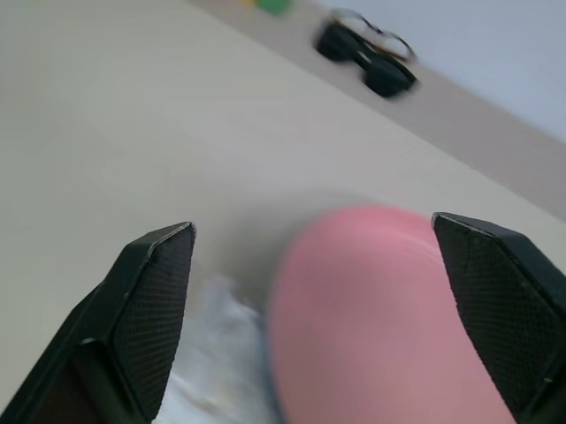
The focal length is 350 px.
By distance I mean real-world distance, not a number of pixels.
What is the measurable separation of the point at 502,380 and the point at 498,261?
2.4 cm

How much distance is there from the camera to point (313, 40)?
1.585ft

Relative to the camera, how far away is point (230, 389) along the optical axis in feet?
0.532

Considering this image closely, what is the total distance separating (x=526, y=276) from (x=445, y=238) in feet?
0.103

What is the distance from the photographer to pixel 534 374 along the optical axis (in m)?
0.062

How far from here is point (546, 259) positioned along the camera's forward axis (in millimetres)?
68

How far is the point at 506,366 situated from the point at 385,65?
0.452m

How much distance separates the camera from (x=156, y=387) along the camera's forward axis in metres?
0.071

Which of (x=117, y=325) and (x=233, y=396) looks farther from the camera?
(x=233, y=396)

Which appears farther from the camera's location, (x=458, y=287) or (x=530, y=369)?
(x=458, y=287)

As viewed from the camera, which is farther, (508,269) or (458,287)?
(458,287)

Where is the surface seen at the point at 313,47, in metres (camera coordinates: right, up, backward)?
(0.045, 0.222, -0.470)

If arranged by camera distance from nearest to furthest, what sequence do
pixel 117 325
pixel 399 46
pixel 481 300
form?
pixel 117 325 → pixel 481 300 → pixel 399 46

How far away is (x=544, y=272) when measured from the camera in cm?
6.5

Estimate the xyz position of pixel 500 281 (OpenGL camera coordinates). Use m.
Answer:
(0.045, -0.014, -0.071)

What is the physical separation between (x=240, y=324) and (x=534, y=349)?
0.144 metres

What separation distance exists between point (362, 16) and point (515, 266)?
0.578 meters

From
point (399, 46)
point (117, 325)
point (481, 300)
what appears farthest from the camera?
point (399, 46)

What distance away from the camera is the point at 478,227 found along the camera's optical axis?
8.1cm

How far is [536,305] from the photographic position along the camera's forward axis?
61mm

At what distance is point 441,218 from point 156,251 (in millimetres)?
75

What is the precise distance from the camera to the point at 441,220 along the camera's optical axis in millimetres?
97

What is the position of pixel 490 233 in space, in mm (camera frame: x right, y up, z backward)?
(46, -5, -76)
